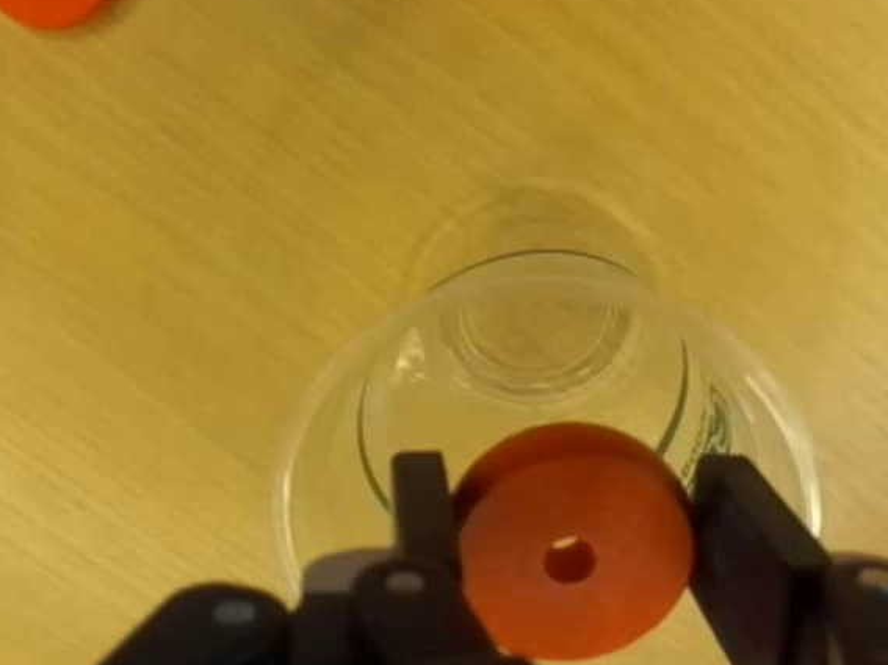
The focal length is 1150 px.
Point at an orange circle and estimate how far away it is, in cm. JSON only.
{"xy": [567, 499], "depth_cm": 16.7}
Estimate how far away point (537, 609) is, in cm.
17.3
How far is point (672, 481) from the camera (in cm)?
16.9
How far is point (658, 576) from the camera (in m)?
0.170
